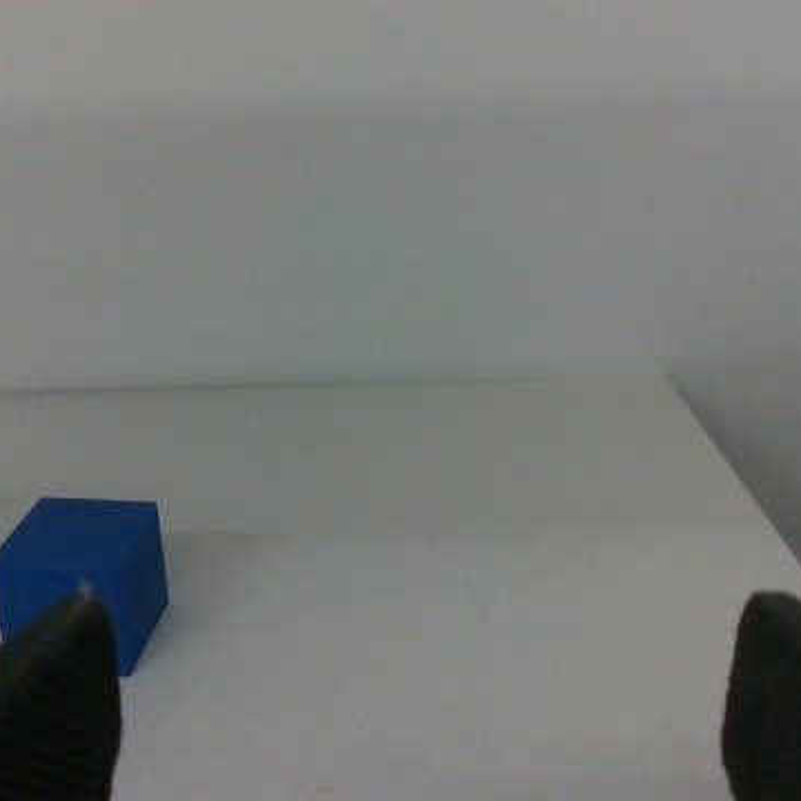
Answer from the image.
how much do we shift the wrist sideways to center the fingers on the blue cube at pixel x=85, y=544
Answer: 11.8 cm to the left, approximately.
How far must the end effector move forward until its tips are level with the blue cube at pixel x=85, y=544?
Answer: Close to 24.8 cm.
